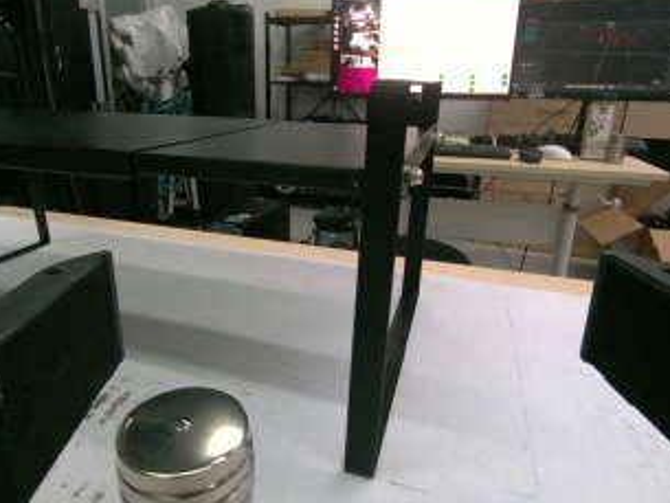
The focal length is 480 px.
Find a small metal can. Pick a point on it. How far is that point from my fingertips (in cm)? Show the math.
Where the fingertips would meet: pixel (344, 274), depth: about 11.2 cm
Small metal can: pixel (185, 457), depth: about 13.4 cm
Ahead = object depth - fingertip depth = 13.4 - 11.2 = 2.2 cm
Right of the fingertips: about -4.3 cm
Down from the fingertips: about 5.4 cm
Total distance = sqrt(ahead^2 + right^2 + down^2) = sqrt(2.2^2 + (-4.3)^2 + 5.4^2) = 7.2 cm
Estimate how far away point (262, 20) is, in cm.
323.5
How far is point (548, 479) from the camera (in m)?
0.23
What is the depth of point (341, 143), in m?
0.27
